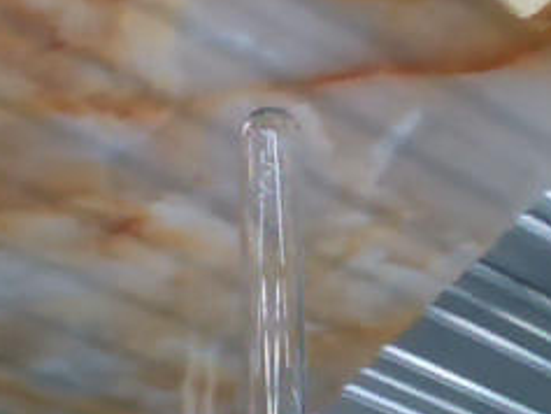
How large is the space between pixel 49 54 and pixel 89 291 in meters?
0.15

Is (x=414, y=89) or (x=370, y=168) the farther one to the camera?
(x=370, y=168)

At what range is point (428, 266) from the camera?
1.837 ft

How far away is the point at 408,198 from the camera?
527mm

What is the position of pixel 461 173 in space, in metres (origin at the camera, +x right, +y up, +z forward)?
(0.092, 0.017, 0.518)

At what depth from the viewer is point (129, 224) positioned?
20.80 inches

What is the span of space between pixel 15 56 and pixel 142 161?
7.9 cm

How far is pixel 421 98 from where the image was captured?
0.49 meters

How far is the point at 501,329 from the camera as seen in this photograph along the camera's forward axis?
1.966ft

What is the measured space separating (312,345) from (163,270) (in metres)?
0.10

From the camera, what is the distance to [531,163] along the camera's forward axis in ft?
1.69

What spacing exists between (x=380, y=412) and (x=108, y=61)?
0.30 meters

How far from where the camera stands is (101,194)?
0.51 m

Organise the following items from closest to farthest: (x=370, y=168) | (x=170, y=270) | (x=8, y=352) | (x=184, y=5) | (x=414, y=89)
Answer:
(x=184, y=5) → (x=414, y=89) → (x=370, y=168) → (x=170, y=270) → (x=8, y=352)

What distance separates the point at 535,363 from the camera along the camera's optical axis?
0.62 meters

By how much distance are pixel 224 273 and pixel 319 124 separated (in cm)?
10.9

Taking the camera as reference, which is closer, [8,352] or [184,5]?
[184,5]

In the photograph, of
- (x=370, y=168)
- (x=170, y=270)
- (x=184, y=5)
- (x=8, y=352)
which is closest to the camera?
(x=184, y=5)

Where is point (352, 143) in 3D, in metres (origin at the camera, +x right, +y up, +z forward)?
(0.037, 0.031, 0.500)

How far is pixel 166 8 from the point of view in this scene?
446 mm

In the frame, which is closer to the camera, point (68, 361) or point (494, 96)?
point (494, 96)

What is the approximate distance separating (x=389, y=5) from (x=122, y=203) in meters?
0.17

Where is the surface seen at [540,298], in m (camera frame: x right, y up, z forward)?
(0.148, -0.051, 0.584)
